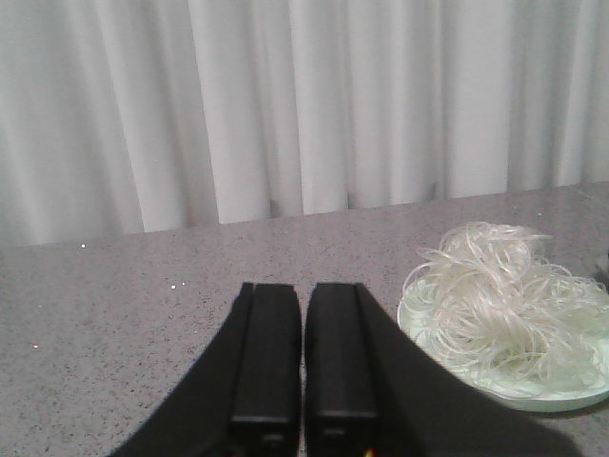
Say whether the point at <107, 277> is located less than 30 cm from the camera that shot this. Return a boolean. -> false
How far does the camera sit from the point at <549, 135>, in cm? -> about 73 cm
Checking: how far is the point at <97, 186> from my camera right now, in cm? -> about 72 cm
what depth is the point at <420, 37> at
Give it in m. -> about 0.65 m
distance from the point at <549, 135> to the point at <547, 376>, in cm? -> about 50 cm
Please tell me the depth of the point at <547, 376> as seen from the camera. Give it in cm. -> about 33 cm
